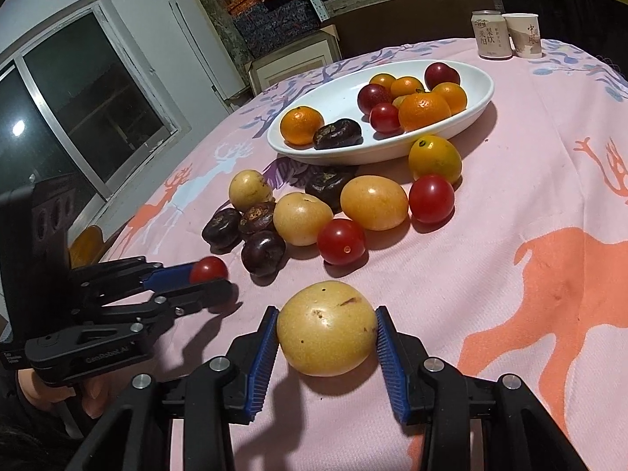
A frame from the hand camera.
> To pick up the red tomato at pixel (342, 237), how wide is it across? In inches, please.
1.1 inches.
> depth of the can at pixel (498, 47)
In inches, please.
11.6 inches.
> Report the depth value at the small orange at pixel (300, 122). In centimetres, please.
25.7 centimetres.
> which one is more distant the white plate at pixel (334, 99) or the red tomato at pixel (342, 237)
The white plate.
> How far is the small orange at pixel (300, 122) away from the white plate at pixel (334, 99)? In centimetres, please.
12.9 centimetres.
